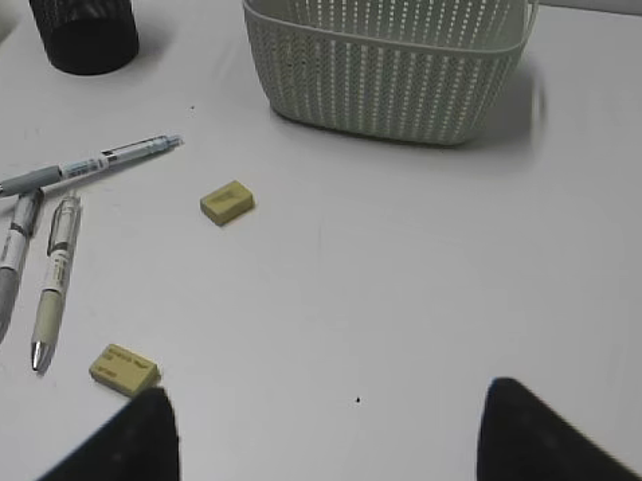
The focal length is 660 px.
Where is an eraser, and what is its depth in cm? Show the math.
Location: (122, 370)
Edges: (116, 390), (133, 354)
Span in the image = √((133 - 116)² + (390 - 354)²) = 40 px
Actual span ≈ 2.2 cm
Distance = focal length · actual span / span in the image = 660 · 2.2 / 40 = 36.3 cm
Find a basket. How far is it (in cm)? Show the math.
Location: (406, 70)
Edges: (258, 72), (511, 72)
Span in the image = 511 - 258 = 253 px
Actual span ≈ 18.3 cm
Distance = focal length · actual span / span in the image = 660 · 18.3 / 253 = 47.7 cm
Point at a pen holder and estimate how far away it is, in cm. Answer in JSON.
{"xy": [89, 36], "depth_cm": 53.1}
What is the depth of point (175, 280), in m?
0.422
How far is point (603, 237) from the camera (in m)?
0.459
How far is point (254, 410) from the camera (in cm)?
36.7
